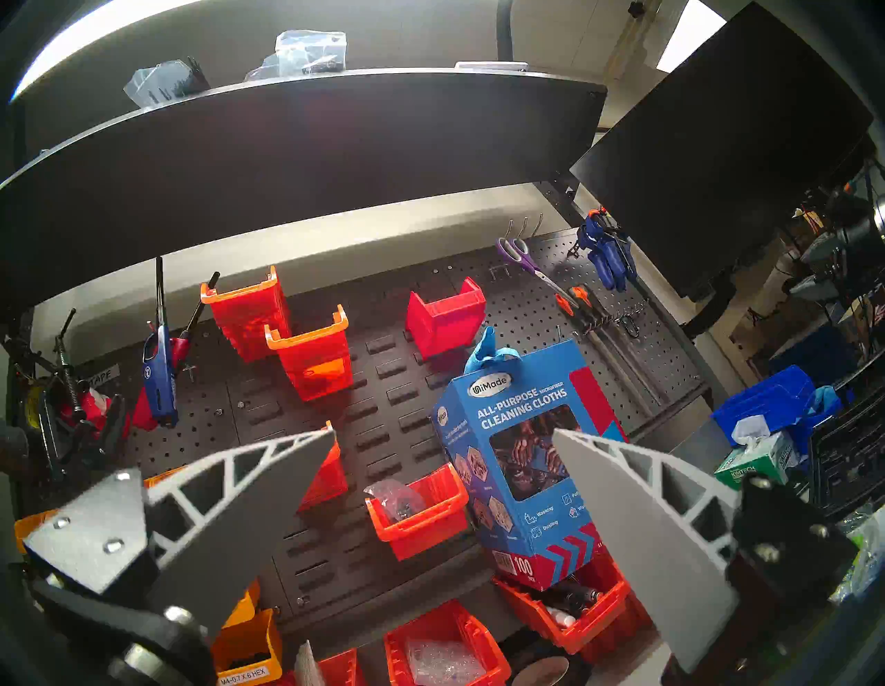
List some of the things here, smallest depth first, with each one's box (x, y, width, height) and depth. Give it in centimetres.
clear plastic bag: [406, 639, 79, 47], 30.7 cm
red plastic bin: [298, 421, 50, 91], 36.3 cm
red plastic bin: [493, 546, 138, 108], 36.4 cm
red plastic bin: [580, 592, 72, 72], 36.8 cm
clear plastic bag: [123, 57, 86, 51], 37.7 cm
clear plastic bag: [364, 479, 63, 43], 39.1 cm
red plastic bin: [384, 600, 127, 86], 39.3 cm
red plastic bin: [365, 464, 104, 96], 40.2 cm
red plastic bin: [264, 304, 89, 97], 43.5 cm
red plastic bin: [201, 266, 90, 97], 44.1 cm
blue clamp: [464, 326, 57, 48], 45.2 cm
clear plastic bag: [275, 29, 72, 48], 45.2 cm
red plastic bin: [406, 278, 80, 80], 52.0 cm
purple scissors: [497, 238, 83, 74], 66.0 cm

